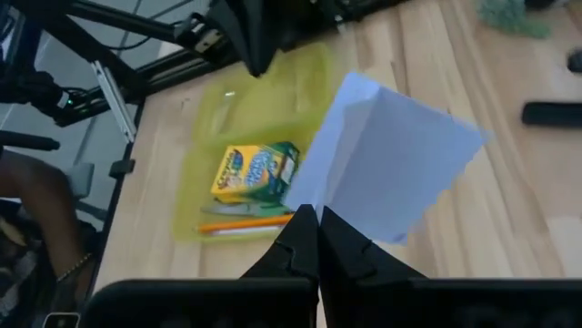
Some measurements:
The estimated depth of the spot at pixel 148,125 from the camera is 55 centimetres.
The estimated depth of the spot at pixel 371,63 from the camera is 40 centimetres.
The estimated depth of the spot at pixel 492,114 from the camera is 30 centimetres.
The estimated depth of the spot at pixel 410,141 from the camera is 13 centimetres.
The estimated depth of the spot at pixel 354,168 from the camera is 13 centimetres.
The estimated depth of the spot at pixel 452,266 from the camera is 26 centimetres.
